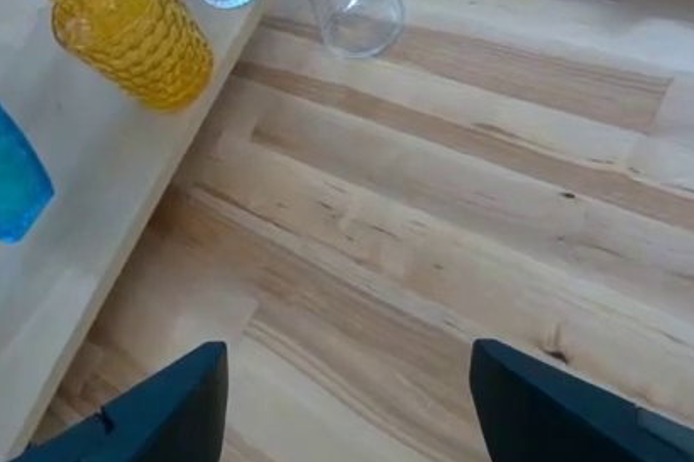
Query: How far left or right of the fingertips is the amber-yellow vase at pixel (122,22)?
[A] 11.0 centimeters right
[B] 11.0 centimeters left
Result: B
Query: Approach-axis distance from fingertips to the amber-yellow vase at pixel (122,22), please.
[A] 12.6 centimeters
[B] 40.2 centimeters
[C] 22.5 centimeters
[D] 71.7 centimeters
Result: C
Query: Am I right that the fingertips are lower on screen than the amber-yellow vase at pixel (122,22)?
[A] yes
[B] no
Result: A
